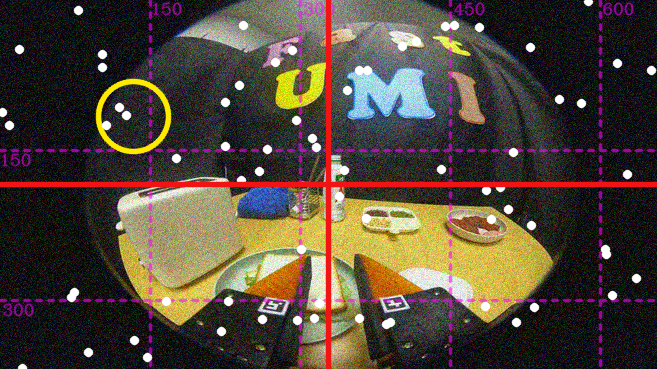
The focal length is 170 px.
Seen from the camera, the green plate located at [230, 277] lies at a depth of 7.4in.
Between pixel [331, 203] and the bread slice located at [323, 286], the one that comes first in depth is the bread slice located at [323, 286].
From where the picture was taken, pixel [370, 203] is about 25.3in away.
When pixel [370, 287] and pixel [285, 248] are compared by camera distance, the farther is pixel [285, 248].
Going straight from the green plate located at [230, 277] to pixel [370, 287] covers 8.7in.
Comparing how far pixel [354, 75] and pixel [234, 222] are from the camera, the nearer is pixel [234, 222].
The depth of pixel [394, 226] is 15.7in.
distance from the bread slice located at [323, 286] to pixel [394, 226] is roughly 11.5in
